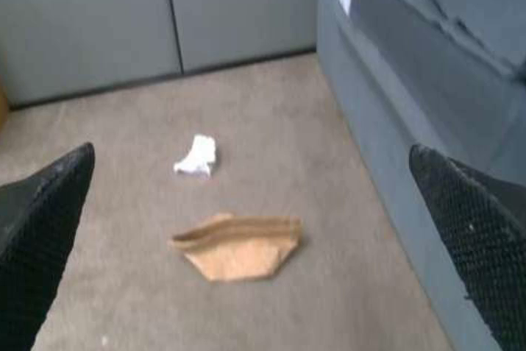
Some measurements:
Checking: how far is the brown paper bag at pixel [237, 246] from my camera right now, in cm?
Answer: 61.9 centimetres
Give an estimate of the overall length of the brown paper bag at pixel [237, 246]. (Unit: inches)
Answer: 8.5 inches
